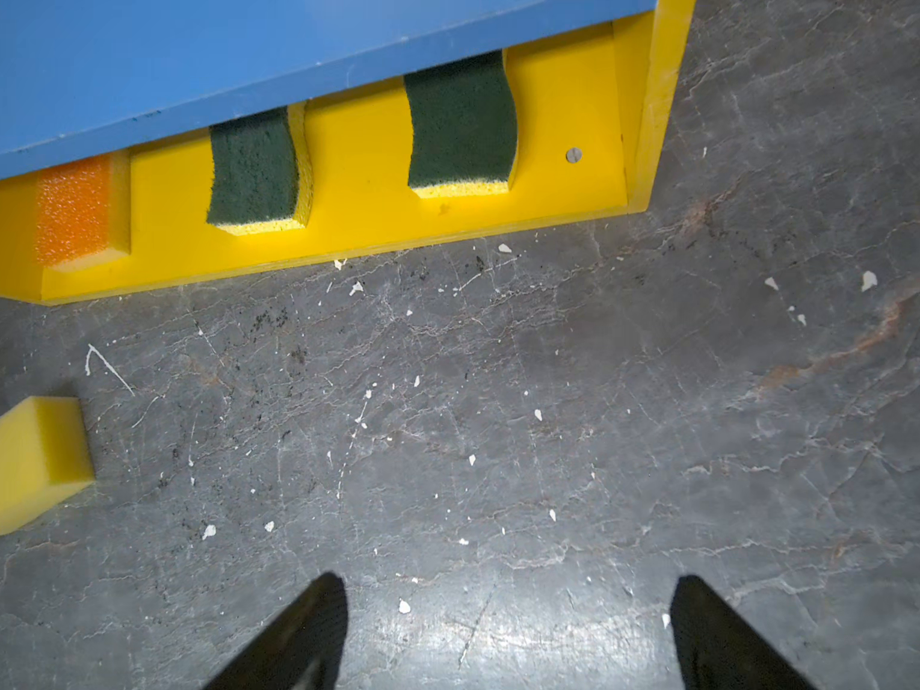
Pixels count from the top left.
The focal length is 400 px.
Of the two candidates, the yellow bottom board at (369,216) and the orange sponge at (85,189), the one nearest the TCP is the yellow bottom board.
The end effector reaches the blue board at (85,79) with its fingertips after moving 172mm left, 110mm up and 138mm forward.
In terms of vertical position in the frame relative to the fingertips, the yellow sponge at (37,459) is further up.
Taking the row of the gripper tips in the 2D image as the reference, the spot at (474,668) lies below it.
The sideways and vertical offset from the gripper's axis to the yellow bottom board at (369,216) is 95mm left and 45mm up.
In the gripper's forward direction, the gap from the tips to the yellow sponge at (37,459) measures 183mm.
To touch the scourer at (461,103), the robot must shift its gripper 27mm left, 108mm up and 229mm forward.
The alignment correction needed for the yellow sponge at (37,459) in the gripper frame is 354mm left and 111mm down.
